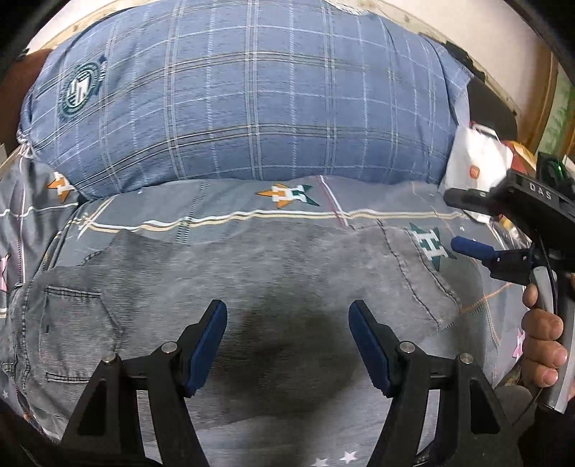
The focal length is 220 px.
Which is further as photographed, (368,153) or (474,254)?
(368,153)

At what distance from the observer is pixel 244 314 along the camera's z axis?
0.191 m

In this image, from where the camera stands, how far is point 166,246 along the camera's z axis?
0.231 m

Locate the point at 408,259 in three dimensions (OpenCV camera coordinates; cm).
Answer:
(16.9, 1.8, 27.7)

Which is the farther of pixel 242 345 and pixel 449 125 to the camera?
pixel 449 125

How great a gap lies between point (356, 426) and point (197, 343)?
0.545 ft

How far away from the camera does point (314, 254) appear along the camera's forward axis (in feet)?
0.833

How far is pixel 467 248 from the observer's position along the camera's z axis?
175 millimetres

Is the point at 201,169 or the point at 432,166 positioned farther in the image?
the point at 432,166

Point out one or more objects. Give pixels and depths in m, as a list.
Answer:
- sheet (223,201): 0.330 m

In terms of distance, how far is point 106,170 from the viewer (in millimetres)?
315

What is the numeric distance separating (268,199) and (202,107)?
0.214m

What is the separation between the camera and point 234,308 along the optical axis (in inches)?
7.53

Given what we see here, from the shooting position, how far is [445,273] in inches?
10.48

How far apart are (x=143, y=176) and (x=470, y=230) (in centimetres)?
68.0

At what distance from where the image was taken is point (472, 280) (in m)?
0.260

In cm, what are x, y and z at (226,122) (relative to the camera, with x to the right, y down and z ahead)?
(-11.0, -22.1, 33.9)

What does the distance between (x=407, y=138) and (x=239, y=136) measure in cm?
37.0
